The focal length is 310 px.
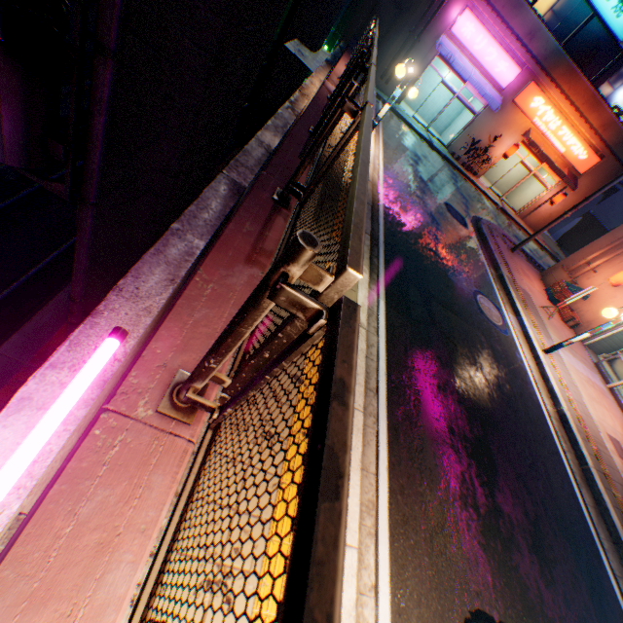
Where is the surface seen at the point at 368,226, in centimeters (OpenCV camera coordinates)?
(128, -191, 699)

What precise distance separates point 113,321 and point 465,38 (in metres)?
22.7

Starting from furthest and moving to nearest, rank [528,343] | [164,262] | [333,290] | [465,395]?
1. [528,343]
2. [465,395]
3. [164,262]
4. [333,290]

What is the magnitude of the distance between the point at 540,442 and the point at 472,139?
19.6 m

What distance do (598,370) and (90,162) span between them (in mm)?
15905

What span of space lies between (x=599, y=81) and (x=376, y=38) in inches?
730

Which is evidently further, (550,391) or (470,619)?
(550,391)

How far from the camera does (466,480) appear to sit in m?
4.57

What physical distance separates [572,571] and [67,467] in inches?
276

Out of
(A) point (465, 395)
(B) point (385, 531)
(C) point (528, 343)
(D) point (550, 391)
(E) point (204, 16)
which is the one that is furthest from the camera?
(C) point (528, 343)

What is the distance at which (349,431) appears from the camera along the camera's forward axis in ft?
2.23

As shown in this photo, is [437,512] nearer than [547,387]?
Yes

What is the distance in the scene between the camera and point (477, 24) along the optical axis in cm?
1630

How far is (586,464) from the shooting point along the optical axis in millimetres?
6727

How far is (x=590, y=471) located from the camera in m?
6.62

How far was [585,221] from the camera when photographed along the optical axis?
2717cm

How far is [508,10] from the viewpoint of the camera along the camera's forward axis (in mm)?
15719

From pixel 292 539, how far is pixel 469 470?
5.23 meters

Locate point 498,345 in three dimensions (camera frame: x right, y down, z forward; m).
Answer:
(4.87, 0.87, 8.10)

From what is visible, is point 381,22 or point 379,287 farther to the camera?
point 381,22

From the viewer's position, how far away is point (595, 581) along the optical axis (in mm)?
4992

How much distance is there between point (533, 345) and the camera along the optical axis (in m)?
9.05

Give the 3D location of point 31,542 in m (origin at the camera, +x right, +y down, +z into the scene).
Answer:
(-1.05, 0.87, 1.17)
